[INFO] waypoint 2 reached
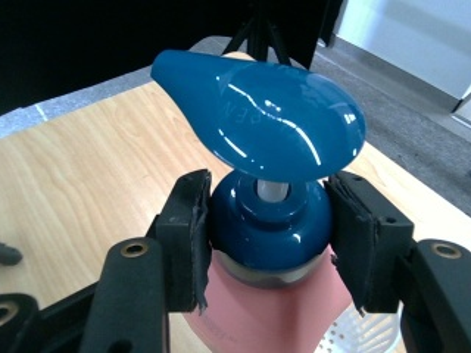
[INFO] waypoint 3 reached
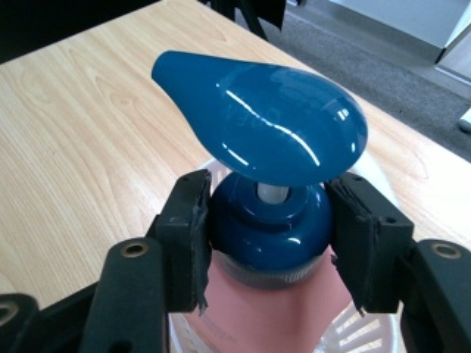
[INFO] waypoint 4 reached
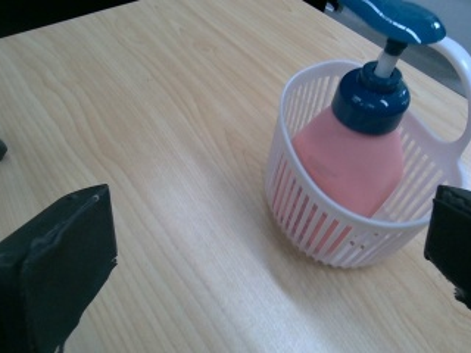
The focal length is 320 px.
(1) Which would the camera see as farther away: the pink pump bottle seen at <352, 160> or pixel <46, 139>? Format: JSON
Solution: {"answer": "pixel <46, 139>"}
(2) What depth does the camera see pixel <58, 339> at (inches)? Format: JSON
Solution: {"answer_in": 2.5}
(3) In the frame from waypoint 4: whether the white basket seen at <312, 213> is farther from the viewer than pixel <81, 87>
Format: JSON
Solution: {"answer": false}
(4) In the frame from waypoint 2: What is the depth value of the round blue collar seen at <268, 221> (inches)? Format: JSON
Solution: {"answer_in": 3.0}
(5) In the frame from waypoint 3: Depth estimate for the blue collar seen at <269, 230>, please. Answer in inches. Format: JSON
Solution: {"answer_in": 3.0}
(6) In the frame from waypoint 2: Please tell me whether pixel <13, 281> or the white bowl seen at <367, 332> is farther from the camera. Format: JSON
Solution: {"answer": "pixel <13, 281>"}
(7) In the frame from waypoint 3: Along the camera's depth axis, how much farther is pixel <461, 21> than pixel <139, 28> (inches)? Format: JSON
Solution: {"answer_in": 32.4}
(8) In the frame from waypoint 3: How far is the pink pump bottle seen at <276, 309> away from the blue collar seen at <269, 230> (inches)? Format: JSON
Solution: {"answer_in": 1.1}
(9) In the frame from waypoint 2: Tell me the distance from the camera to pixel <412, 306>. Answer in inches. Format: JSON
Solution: {"answer_in": 2.6}
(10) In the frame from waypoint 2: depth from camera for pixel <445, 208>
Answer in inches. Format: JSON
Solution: {"answer_in": 15.6}
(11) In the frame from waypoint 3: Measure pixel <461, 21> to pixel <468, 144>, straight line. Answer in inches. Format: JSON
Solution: {"answer_in": 21.4}
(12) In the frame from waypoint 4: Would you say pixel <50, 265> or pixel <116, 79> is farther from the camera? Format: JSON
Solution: {"answer": "pixel <116, 79>"}
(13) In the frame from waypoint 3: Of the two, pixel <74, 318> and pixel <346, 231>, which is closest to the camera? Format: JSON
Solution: {"answer": "pixel <74, 318>"}
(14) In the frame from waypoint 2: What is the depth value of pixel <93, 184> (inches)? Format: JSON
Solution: {"answer_in": 16.1}
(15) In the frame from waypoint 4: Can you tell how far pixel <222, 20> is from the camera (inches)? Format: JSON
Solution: {"answer_in": 18.0}
